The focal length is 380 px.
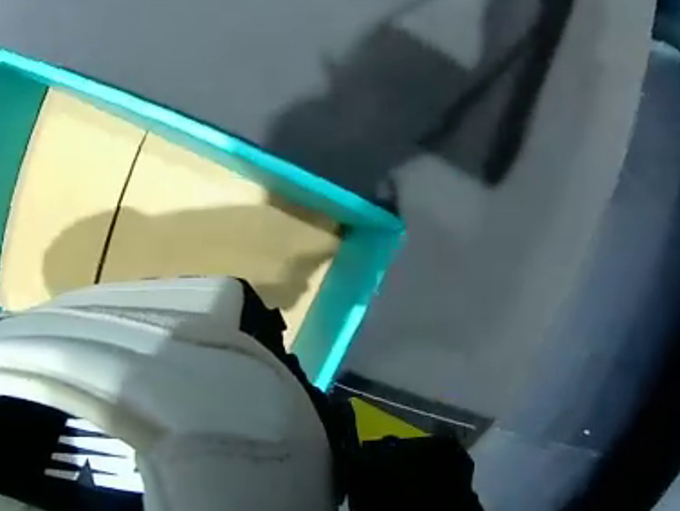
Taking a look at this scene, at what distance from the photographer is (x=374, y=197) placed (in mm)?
358

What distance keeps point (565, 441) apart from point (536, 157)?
1.62 m

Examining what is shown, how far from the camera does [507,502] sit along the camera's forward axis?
141.1cm

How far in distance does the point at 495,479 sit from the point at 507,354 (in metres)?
1.37

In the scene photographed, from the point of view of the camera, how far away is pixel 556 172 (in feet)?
1.23

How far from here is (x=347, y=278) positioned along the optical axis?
27.5 centimetres

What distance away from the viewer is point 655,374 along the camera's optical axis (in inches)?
55.14

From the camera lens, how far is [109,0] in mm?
286

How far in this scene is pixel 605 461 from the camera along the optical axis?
147.3cm

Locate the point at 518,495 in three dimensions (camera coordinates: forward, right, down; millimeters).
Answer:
(1411, 857, 1138)

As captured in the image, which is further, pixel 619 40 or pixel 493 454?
pixel 493 454

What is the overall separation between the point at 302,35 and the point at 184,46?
115 millimetres

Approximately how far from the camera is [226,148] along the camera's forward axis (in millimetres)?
204

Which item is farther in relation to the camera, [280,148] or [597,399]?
[597,399]

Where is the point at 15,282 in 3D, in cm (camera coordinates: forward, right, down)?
(31.9, -37.1, 2.9)

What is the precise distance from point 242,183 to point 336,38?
0.17m

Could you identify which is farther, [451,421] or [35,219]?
[451,421]

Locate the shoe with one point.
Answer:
(132, 427)
